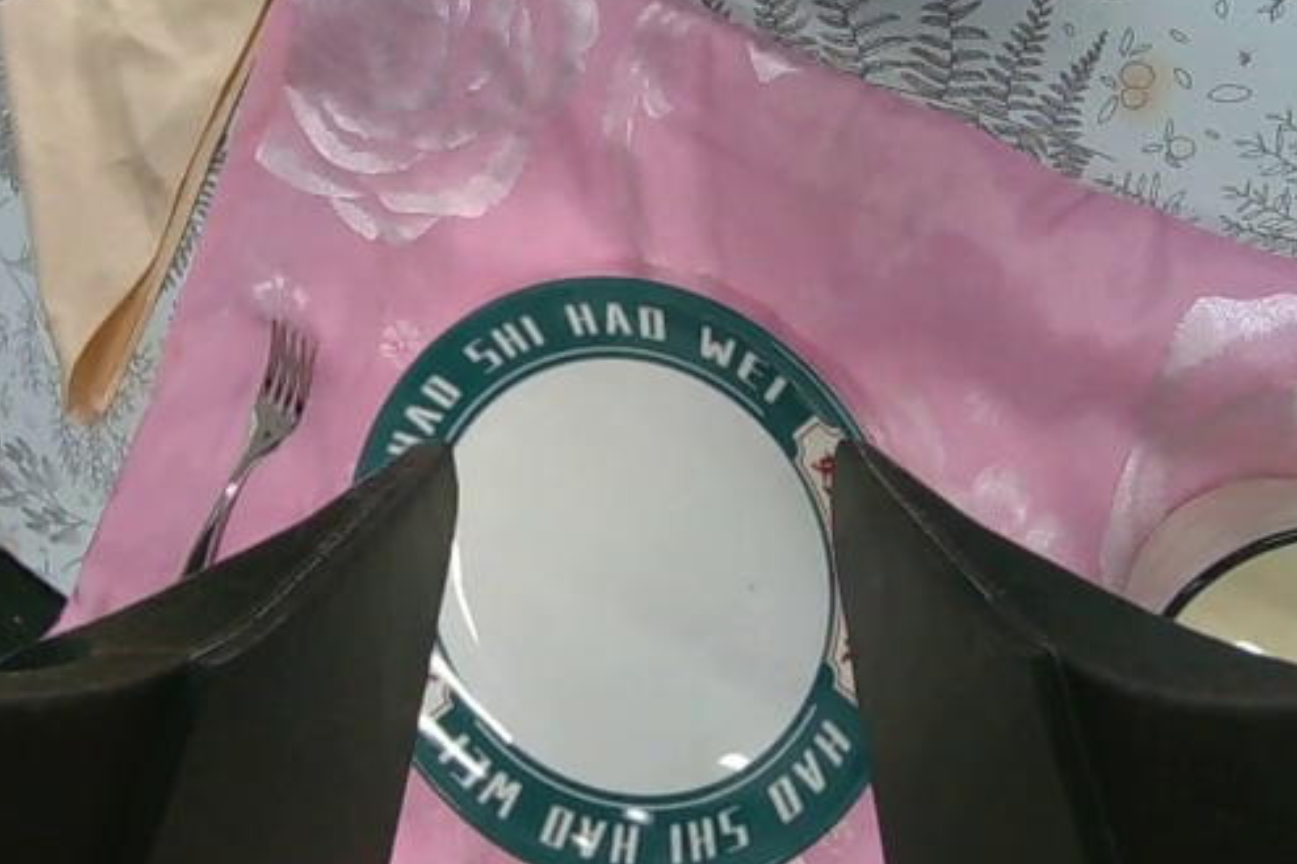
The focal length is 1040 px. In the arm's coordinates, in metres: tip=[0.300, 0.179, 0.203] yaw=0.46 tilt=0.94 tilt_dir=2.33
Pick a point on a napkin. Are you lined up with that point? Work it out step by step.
Napkin: at (481, 116)
Where the gripper would land, going straight down: (860, 405)
Offset right in the picture ~ -0.132 m
Offset up in the picture ~ 0.097 m
Picture right, in the arm's axes = (cos(yaw), sin(yaw)) = (cos(0.46), sin(0.46)) = (0.896, 0.444)
Picture up, in the arm's axes = (-sin(yaw), cos(yaw)) = (-0.444, 0.896)
Move = offset right * picture right + offset up * picture up = -0.132 * (0.896, 0.444) + 0.097 * (-0.444, 0.896) = (-0.161, 0.028) m
Target = tip + move = (0.300, 0.179) + (-0.161, 0.028) = (0.139, 0.207) m
Length of the move = sqrt((-0.161)**2 + 0.028**2) = 0.163 m
Lined up (within 0.02 m)? 0.163 >= 0.02, so no
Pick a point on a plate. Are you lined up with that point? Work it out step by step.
Plate: at (639, 715)
Where the gripper would land, going straight down: (860, 405)
Offset right in the picture ~ -0.075 m
Offset up in the picture ~ -0.106 m
Picture right, in the arm's axes = (cos(yaw), sin(yaw)) = (cos(0.46), sin(0.46)) = (0.896, 0.444)
Picture up, in the arm's axes = (-sin(yaw), cos(yaw)) = (-0.444, 0.896)
Move = offset right * picture right + offset up * picture up = -0.075 * (0.896, 0.444) + (-0.106) * (-0.444, 0.896) = (-0.020, -0.128) m
Target = tip + move = (0.300, 0.179) + (-0.020, -0.128) = (0.280, 0.051) m
Length of the move = sqrt((-0.020)**2 + (-0.128)**2) = 0.130 m
Lined up (within 0.02 m)? 0.130 >= 0.02, so no
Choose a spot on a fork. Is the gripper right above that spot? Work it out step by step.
Fork: at (290, 366)
Where the gripper would land, going straight down: (860, 405)
Offset right in the picture ~ -0.224 m
Offset up in the picture ~ 0.008 m
Picture right, in the arm's axes = (cos(yaw), sin(yaw)) = (cos(0.46), sin(0.46)) = (0.896, 0.444)
Picture up, in the arm's axes = (-sin(yaw), cos(yaw)) = (-0.444, 0.896)
Move = offset right * picture right + offset up * picture up = -0.224 * (0.896, 0.444) + 0.008 * (-0.444, 0.896) = (-0.204, -0.092) m
Target = tip + move = (0.300, 0.179) + (-0.204, -0.092) = (0.096, 0.087) m
Length of the move = sqrt((-0.204)**2 + (-0.092)**2) = 0.224 m
Lined up (within 0.02 m)? 0.224 >= 0.02, so no
